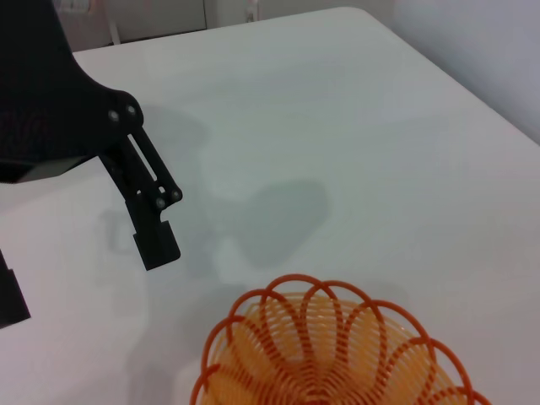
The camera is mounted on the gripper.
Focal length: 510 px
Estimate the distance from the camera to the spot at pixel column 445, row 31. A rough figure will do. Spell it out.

fifty-nine centimetres

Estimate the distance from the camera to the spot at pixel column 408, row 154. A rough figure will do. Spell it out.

forty-eight centimetres

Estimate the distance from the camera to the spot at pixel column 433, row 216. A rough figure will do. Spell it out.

forty-two centimetres

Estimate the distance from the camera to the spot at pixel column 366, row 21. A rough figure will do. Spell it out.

sixty-nine centimetres

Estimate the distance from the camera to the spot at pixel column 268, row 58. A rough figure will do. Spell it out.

sixty-one centimetres

